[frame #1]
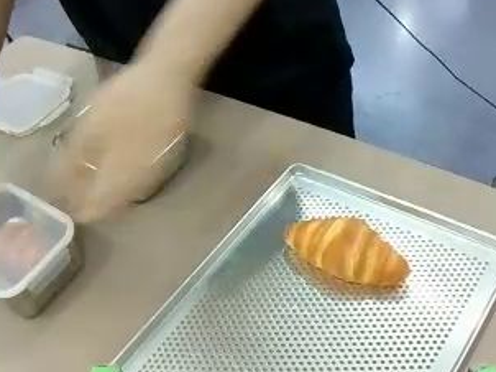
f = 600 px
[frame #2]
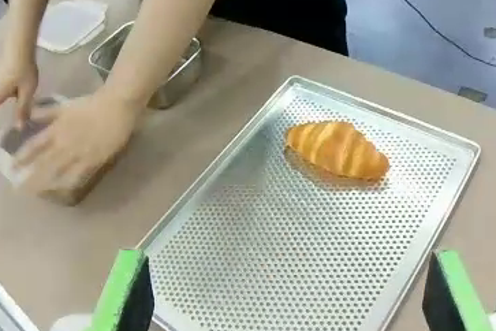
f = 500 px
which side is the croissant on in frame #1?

right

